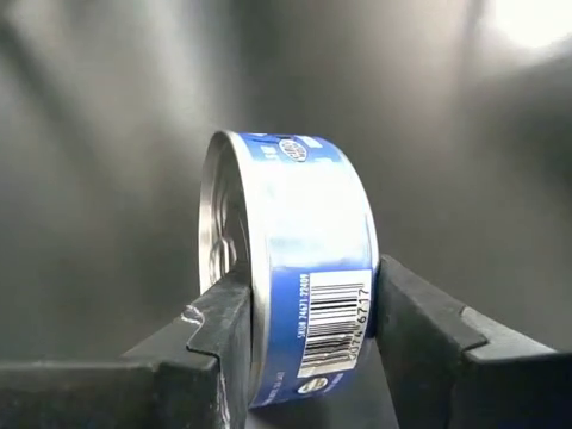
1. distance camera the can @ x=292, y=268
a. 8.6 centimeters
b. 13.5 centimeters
a. 8.6 centimeters
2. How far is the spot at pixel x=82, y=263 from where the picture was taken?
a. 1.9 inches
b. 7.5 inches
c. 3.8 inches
b. 7.5 inches
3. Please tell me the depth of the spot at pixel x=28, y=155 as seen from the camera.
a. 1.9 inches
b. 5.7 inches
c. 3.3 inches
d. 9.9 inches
d. 9.9 inches
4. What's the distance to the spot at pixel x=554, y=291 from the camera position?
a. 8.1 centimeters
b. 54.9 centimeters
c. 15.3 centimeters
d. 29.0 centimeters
c. 15.3 centimeters
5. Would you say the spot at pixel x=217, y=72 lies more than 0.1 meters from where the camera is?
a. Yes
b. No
a. Yes
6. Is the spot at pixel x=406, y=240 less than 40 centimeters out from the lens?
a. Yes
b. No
a. Yes
